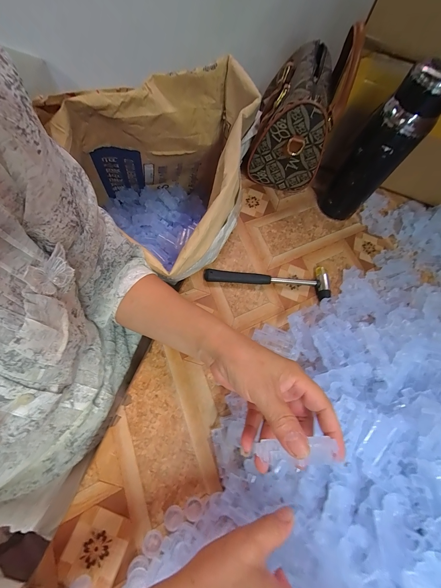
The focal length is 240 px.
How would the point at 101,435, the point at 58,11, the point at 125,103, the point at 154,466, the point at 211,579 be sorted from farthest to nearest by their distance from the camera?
the point at 125,103 → the point at 58,11 → the point at 101,435 → the point at 154,466 → the point at 211,579

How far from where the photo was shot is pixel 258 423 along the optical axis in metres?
0.25

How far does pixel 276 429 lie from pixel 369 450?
5.60 inches

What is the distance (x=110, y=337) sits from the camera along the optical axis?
34.9cm

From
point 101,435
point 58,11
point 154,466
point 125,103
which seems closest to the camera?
point 154,466

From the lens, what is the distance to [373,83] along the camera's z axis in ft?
1.32

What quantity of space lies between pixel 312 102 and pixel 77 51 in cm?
42.1

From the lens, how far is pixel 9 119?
0.14 m

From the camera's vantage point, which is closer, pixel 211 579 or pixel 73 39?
pixel 211 579

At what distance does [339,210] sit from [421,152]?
0.20 m

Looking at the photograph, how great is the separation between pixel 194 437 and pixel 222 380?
11.6 centimetres

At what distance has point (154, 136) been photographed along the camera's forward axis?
0.57 m

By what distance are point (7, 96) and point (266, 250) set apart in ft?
1.18

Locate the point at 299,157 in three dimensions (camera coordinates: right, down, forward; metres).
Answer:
(0.139, -0.239, 0.422)

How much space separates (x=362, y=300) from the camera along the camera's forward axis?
37.4 cm

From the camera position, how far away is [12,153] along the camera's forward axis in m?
0.16

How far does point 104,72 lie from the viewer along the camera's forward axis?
447mm

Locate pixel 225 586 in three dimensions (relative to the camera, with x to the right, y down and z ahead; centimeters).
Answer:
(0.3, 20.4, 16.8)

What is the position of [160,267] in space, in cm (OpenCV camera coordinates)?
(-8.1, -3.6, 32.3)

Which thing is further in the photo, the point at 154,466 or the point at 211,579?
the point at 154,466

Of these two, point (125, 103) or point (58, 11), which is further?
point (125, 103)

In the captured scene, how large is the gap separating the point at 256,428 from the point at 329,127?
494 mm

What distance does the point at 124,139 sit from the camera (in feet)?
1.88
